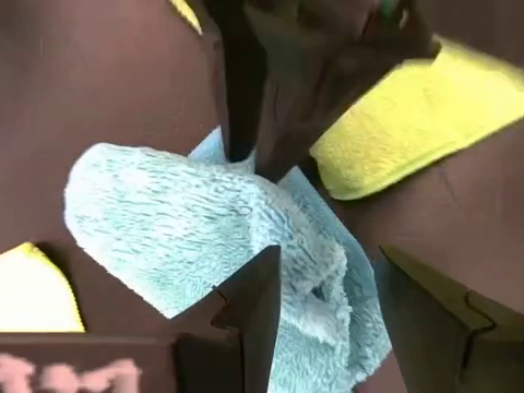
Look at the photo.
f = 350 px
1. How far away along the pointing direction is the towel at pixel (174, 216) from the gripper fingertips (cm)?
About 4.3 cm.
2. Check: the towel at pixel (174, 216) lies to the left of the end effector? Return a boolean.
true
